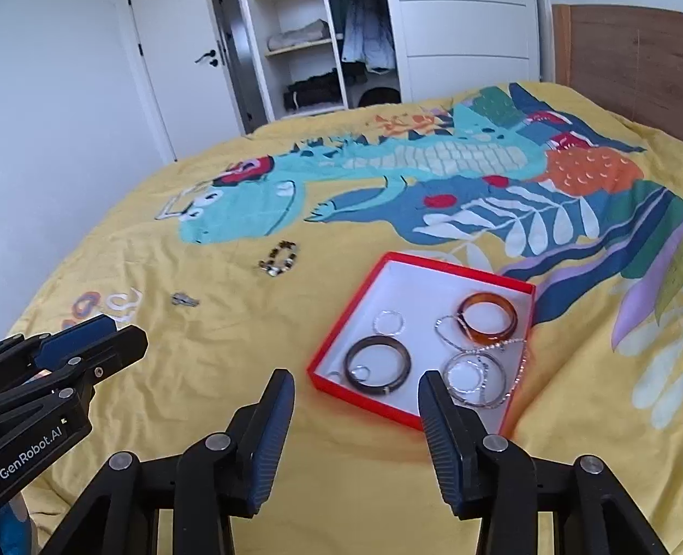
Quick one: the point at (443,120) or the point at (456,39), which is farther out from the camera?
The point at (456,39)
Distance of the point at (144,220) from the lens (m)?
About 0.859 m
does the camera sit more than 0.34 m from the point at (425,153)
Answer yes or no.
Yes
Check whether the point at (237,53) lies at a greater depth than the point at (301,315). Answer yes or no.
Yes
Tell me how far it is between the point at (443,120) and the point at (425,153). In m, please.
About 0.296 m
